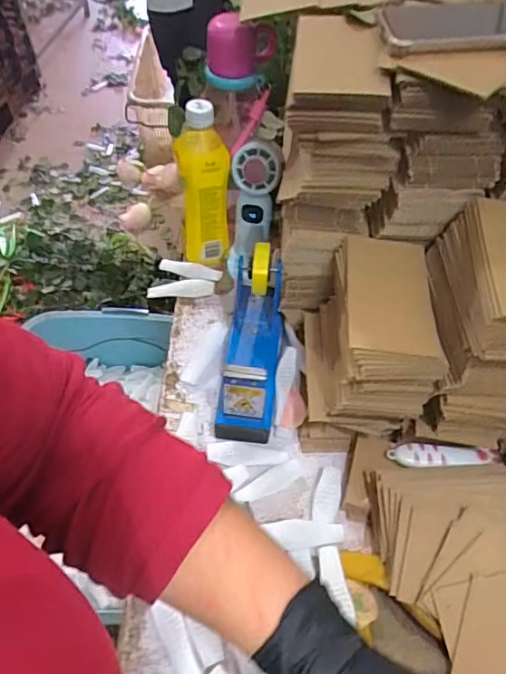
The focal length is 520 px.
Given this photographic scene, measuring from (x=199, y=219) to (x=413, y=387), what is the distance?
38.6 centimetres

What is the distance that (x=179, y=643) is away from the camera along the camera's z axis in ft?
1.47

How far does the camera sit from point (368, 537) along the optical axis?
19.92 inches

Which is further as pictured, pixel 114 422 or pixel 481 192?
pixel 481 192

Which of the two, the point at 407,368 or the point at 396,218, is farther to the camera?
the point at 396,218

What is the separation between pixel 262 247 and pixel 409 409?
0.748ft

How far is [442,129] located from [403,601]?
1.318 feet

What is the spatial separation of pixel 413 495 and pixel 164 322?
0.95 metres

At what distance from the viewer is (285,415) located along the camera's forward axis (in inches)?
22.86

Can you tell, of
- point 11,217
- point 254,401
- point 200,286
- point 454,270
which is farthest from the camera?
point 11,217

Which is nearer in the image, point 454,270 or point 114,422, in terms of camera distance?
point 114,422

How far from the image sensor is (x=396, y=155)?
461mm

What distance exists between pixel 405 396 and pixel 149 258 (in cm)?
186.0

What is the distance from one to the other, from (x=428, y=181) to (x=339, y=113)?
112 millimetres

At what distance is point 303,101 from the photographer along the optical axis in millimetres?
418

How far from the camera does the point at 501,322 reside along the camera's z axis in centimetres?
38.9

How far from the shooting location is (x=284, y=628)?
0.809 feet

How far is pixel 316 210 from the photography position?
20.37 inches

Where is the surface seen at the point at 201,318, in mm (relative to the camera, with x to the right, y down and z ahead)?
(-68, -25, 690)

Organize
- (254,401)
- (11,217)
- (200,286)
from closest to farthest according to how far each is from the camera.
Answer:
1. (254,401)
2. (200,286)
3. (11,217)

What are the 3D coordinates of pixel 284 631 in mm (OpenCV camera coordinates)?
(15, 140, 246)

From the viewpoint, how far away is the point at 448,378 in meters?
0.46

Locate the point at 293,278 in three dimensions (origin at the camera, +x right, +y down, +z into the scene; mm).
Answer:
(46, -67, 597)
